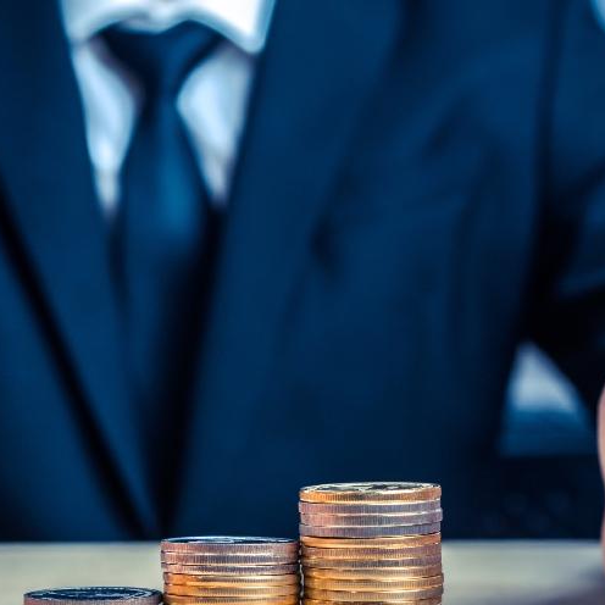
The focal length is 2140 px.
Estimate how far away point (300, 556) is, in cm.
41.3
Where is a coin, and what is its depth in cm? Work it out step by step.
Position in the image: (370, 508)
Edge pixels: (297, 509), (442, 505)
Span in pixels = √((442 − 297)² + (509 − 505)²) = 145 px
Physical span ≈ 2.8 cm
Depth = focal length × physical span ÷ span in pixels = 2140 × 2.8 ÷ 145 = 41.3 cm
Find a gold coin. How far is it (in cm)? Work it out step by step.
Position in the image: (371, 493)
Edge pixels: (298, 494), (442, 490)
Span in pixels = √((442 − 298)² + (494 − 490)²) = 144 px
Physical span ≈ 2.8 cm
Depth = focal length × physical span ÷ span in pixels = 2140 × 2.8 ÷ 144 = 41.6 cm
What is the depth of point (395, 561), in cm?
40.1
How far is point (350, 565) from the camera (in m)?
0.402
